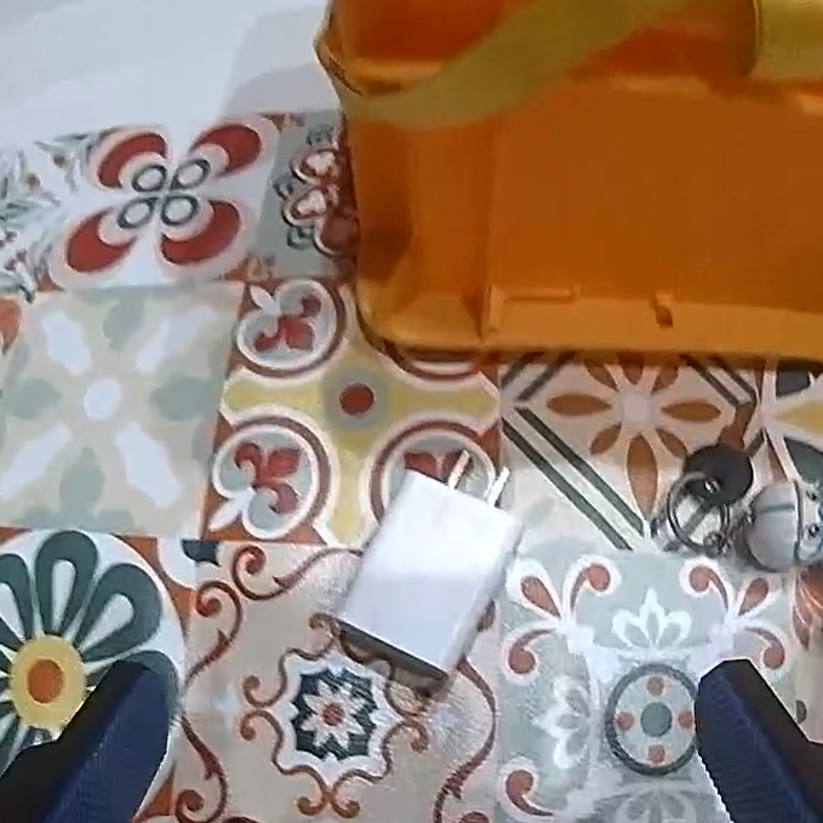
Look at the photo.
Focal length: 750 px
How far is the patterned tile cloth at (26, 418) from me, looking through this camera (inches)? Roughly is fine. Approximately 10 inches.
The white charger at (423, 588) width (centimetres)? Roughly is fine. Just about 4 centimetres.
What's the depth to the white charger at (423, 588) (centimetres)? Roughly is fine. About 20 centimetres from the camera.
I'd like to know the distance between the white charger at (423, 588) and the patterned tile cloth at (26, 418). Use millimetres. Somewhere around 162 millimetres.
